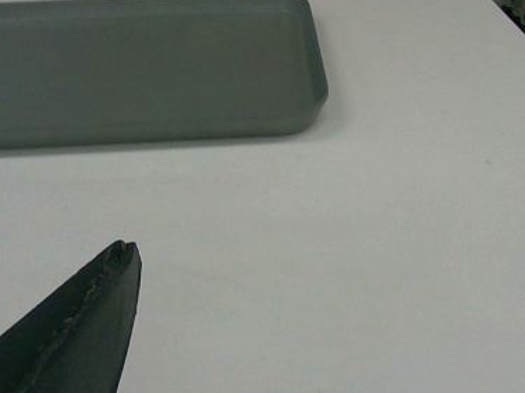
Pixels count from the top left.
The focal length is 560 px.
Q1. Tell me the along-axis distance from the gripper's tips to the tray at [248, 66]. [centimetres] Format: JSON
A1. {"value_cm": 33.9}

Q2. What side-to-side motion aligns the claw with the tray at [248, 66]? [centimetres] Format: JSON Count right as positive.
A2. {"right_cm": -6.6}

